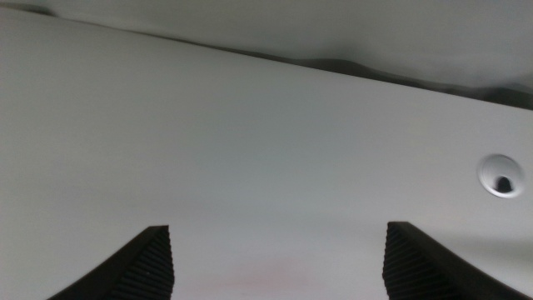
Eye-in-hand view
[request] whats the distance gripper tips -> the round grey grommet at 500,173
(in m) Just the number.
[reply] 0.449
